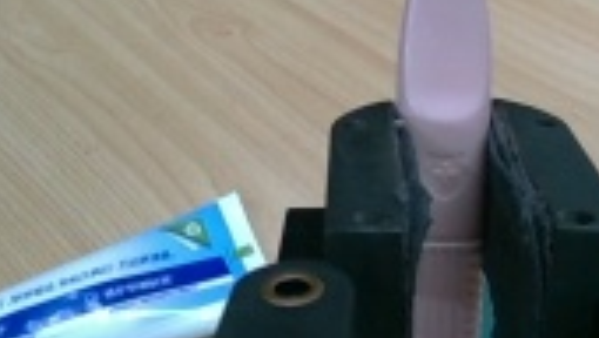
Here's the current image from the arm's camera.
What's the as-the-crow-flies distance from pixel [301, 103] to pixel [463, 191], in millimeters?
260 mm.
please estimate depth for pixel [1, 188]
(in millimeters)
351 mm.
Tell me: pixel [463, 191] or pixel [301, 103], which is nearer the camera?
Pixel [463, 191].
Checking: how far is pixel [586, 297] from my camera right now, in millimeters?
74 mm.
What is the depth value of pixel [389, 93], in millimeters?
345 mm.
So how far away from us is pixel [82, 181] in this picture, in millimeters?
344 mm.
Camera distance of pixel [311, 51], in millimeters?
373 mm.
How far is pixel [389, 93] located from pixel [586, 297], in millimeters?
276 mm.
